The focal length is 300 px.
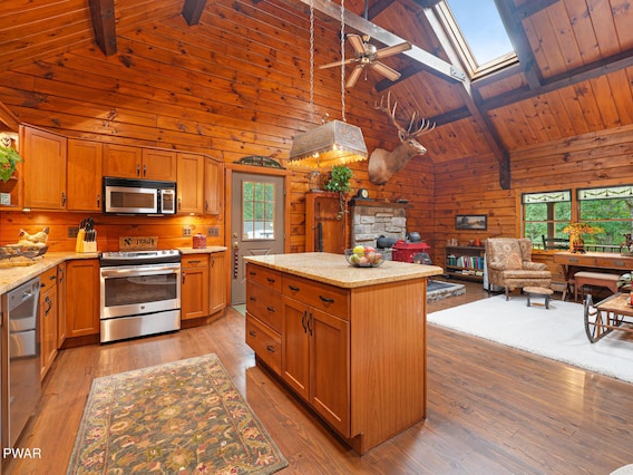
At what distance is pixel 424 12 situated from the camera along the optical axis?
16.6 ft

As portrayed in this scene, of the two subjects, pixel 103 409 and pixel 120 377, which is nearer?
pixel 103 409

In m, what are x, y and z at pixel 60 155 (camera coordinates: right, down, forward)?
(-2.73, -0.87, 3.22)

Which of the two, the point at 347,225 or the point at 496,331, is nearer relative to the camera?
the point at 496,331

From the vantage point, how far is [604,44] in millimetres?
4372

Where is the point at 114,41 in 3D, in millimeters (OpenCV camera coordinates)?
(-2465, -2379, 3672)

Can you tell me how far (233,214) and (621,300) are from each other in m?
5.02

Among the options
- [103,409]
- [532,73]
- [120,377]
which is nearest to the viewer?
[103,409]

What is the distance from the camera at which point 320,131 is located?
8.00 ft

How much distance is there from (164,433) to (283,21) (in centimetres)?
604

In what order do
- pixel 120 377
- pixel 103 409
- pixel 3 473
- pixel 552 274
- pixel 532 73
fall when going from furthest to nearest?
pixel 552 274 → pixel 532 73 → pixel 120 377 → pixel 103 409 → pixel 3 473

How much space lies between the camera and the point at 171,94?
4299 millimetres

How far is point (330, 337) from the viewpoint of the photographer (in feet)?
5.73

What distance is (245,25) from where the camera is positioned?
4.91 meters

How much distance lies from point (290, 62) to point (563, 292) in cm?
626

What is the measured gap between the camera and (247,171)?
16.0 ft

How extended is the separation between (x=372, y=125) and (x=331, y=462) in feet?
20.9

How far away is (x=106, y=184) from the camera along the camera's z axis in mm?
3432

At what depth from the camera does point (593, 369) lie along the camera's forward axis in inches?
102

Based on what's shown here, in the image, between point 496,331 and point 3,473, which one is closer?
point 3,473

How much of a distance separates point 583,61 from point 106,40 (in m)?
6.67

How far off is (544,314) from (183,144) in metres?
5.62

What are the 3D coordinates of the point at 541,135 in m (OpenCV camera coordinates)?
(4.38, -1.99, 5.94)
